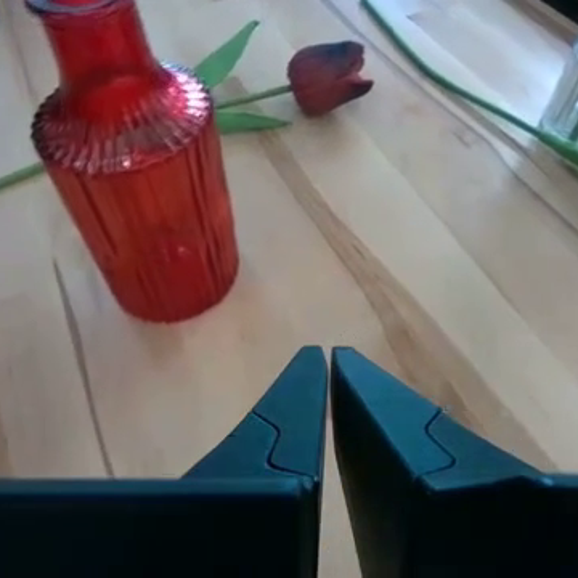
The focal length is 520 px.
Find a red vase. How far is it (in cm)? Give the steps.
Location: (124, 122)
Edges: (47, 170), (219, 139)
Span in the image = √((219 − 47)² + (170 − 139)²) = 175 px
True span ≈ 5.5 cm
Depth = focal length × true span ÷ span in the image = 520 × 5.5 ÷ 175 = 16.3 cm
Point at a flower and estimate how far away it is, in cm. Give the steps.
Location: (325, 66)
Edges: (290, 87), (360, 68)
Span in the image = √((360 − 290)² + (87 − 68)²) = 73 px
True span ≈ 3.9 cm
Depth = focal length × true span ÷ span in the image = 520 × 3.9 ÷ 73 = 27.8 cm
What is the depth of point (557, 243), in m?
0.242
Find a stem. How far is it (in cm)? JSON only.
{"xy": [275, 90], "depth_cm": 30.1}
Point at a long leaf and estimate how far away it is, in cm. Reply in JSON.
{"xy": [217, 65], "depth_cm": 29.6}
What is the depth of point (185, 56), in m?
0.337
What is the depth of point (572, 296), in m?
0.225
